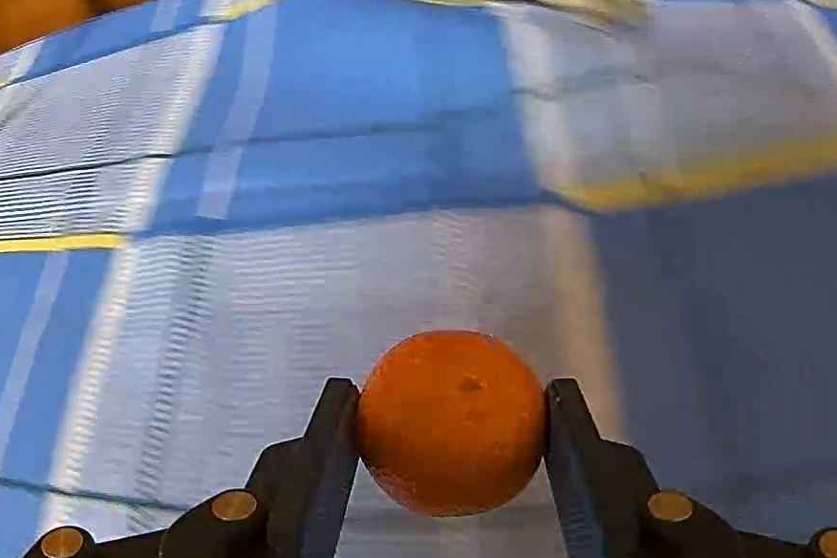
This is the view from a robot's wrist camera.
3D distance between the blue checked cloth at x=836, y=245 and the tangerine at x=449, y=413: 156 mm
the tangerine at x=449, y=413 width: 36 mm
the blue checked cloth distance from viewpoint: 172 mm
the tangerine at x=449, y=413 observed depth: 98 mm
